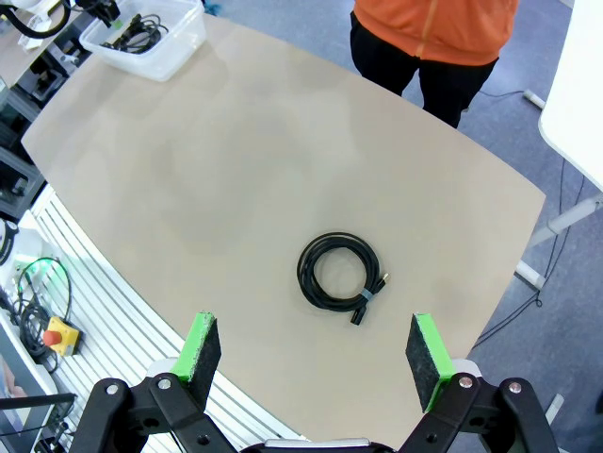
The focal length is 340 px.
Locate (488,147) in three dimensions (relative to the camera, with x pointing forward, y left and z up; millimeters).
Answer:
(1521, -937, 435)

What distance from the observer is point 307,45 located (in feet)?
6.043

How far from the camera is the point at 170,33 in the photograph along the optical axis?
600 millimetres

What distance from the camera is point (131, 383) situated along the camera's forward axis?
0.666 metres

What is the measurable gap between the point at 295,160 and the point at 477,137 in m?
1.346

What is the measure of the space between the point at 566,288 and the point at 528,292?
0.784 ft

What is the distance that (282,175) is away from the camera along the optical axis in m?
0.602

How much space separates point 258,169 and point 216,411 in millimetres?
498

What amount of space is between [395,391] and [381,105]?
51.4cm

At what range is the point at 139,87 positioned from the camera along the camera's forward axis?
0.710 meters

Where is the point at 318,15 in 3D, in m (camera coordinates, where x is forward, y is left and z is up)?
(1.910, -0.102, 1.413)

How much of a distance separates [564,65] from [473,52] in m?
0.327

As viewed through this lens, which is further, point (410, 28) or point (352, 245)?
point (410, 28)

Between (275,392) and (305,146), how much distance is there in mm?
426

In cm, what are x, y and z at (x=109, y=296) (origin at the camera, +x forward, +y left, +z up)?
(72.8, 46.7, -15.2)

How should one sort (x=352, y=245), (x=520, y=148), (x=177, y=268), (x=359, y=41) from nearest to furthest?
(x=352, y=245), (x=177, y=268), (x=359, y=41), (x=520, y=148)

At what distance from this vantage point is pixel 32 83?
6.293 ft

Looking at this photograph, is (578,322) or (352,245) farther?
(578,322)

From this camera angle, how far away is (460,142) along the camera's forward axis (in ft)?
1.921

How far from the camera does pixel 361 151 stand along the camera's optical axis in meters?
0.599

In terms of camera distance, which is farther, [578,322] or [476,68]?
[578,322]

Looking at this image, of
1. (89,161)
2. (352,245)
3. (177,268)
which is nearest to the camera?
(352,245)

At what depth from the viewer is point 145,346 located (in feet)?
2.255
